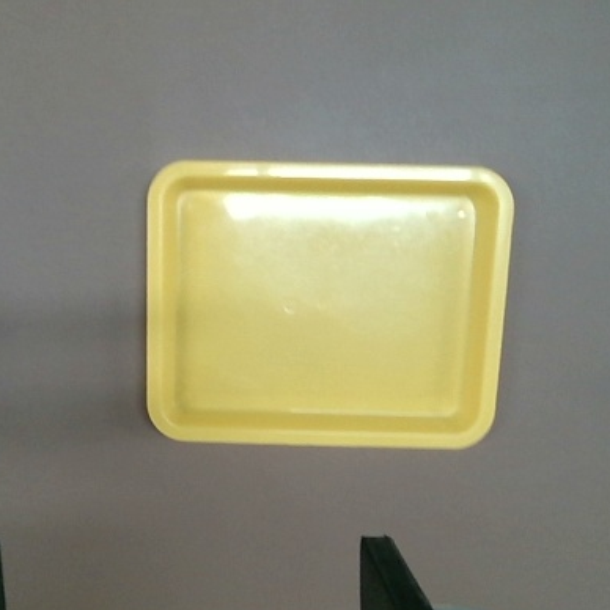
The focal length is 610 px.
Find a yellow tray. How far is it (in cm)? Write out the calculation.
Pixel: (329, 297)
Edge pixels: (147, 301), (503, 308)
Size in pixels = √((503 − 147)² + (308 − 301)²) = 356 px
Real size ≈ 33.2 cm
Depth = focal length × real size / size in pixels = 610 × 33.2 / 356 = 56.9 cm
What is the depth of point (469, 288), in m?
0.584
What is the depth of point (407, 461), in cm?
61.0
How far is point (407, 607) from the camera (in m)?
0.115
